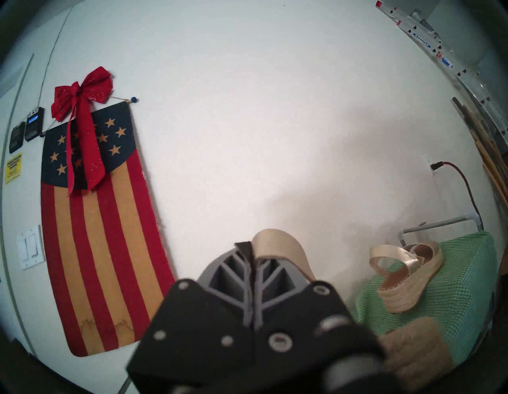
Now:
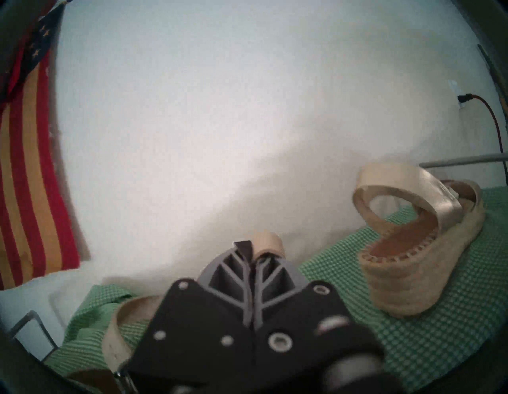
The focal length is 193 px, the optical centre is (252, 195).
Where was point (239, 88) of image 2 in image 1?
[285, 194]
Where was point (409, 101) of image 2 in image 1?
[391, 183]
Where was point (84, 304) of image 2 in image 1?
hidden
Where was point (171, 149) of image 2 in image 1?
[249, 236]
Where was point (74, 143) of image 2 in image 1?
[178, 234]
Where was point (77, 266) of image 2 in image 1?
hidden
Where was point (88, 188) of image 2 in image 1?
[192, 266]
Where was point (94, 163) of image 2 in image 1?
[197, 248]
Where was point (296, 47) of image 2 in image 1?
[315, 162]
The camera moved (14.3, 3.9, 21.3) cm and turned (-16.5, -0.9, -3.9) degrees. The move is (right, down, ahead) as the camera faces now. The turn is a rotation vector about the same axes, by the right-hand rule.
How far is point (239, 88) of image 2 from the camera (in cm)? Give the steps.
Same point in image 1: (285, 194)
Lens distortion: small
With the camera's turn undone = (285, 194) rotated by (16.5, 0.9, 3.9) degrees = (292, 139)
Shift in x = 292 − 239 = 53 px
Pixels from centre = 292 − 252 = 40 px
Depth = (focal length × move right − pixels from centre × move ahead) / shift = (193 × 14.3 − 40 × 21.3) / 53 = (2759.9 − 852) / 53 = 1907.9 / 53 = 36.0 cm
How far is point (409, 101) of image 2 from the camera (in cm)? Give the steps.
Same point in image 1: (391, 183)
Lens distortion: too large to triangulate
Depth by eye ≈ 42.6 cm
